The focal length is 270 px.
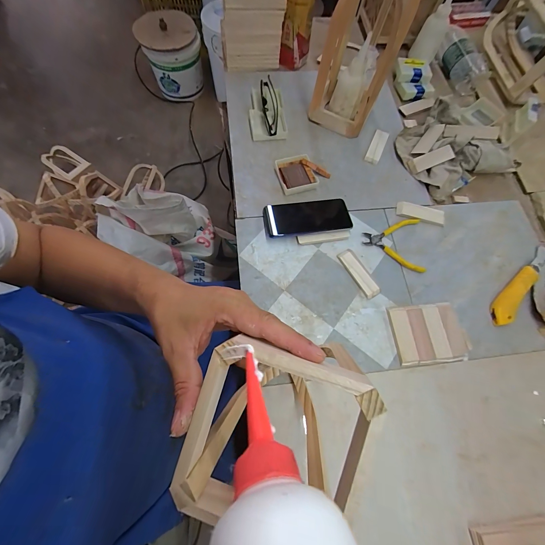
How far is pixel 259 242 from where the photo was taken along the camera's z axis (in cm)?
50.4

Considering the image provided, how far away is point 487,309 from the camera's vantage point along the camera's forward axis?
0.481 m

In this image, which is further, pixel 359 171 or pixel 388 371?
pixel 359 171

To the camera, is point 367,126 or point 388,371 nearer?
point 388,371

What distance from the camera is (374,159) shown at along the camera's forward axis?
576mm

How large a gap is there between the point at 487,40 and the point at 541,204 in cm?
44.5

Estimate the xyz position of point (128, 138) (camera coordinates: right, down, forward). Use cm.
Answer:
(-78.3, -72.7, 145.3)

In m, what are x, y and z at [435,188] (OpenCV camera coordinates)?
(0.336, -0.174, 0.558)

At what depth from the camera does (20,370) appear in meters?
0.211

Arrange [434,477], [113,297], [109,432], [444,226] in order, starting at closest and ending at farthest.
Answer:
[109,432], [113,297], [434,477], [444,226]

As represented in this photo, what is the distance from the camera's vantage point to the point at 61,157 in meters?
1.277

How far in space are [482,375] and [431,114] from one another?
0.548 meters

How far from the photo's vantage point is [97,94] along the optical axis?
162.8 cm

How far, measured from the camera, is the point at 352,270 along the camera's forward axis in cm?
48.8

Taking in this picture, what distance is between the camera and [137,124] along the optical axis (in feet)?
5.125

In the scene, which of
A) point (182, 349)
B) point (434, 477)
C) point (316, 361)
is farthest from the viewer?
point (434, 477)

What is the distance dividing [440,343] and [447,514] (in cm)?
22.9

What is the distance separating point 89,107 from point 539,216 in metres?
2.027

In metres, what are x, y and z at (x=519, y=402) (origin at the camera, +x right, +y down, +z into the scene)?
(0.394, 0.208, 0.436)

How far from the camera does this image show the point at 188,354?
21.9 centimetres

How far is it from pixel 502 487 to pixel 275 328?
1.504ft

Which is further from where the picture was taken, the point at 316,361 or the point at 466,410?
the point at 466,410

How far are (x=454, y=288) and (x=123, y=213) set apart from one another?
0.832 m
